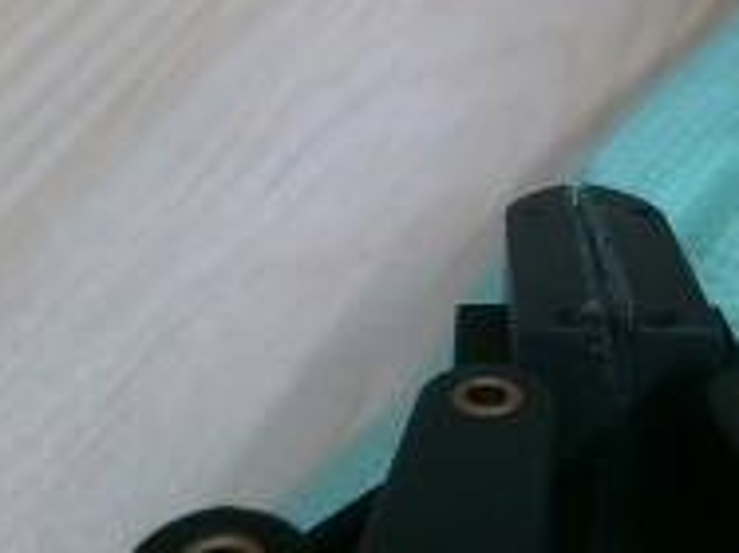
far object pixel (697, 159) vs pixel (424, 238) = Pixel (424, 238)
dist pixel (606, 179) to pixel (646, 428) = 1.9 inches
pixel (646, 428) camera distance = 2.9 inches
farther from camera (pixel (37, 207) vs pixel (606, 179)) = Pixel (37, 207)
depth to pixel (167, 325) = 5.2 inches
lens-to-pixel (401, 262) distance = 5.3 inches
distance pixel (697, 159) to pixel (37, 207) = 3.9 inches
